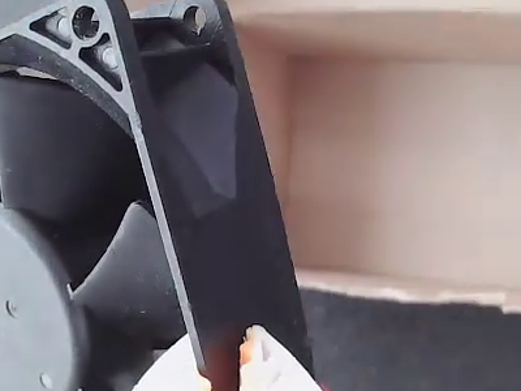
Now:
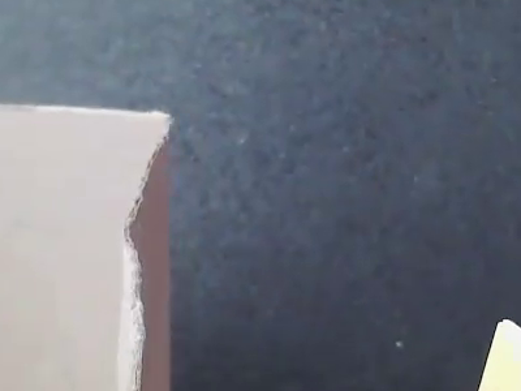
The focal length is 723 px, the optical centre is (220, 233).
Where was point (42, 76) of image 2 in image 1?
out of view
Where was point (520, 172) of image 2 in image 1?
out of view
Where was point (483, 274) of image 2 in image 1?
out of view
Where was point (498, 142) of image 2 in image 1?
out of view
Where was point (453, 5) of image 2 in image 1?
out of view
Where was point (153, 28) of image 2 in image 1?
out of view
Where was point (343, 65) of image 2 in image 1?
out of view
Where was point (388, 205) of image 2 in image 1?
out of view
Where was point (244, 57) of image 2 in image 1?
out of view
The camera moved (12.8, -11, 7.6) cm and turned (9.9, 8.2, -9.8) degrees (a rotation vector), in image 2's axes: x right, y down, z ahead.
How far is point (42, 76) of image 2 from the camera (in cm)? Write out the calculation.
Match in image 1: out of view, so can't triangulate
Estimated depth: about 40.2 cm
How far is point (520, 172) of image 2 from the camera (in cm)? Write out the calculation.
Match in image 1: out of view, so can't triangulate
Estimated depth: about 29.5 cm
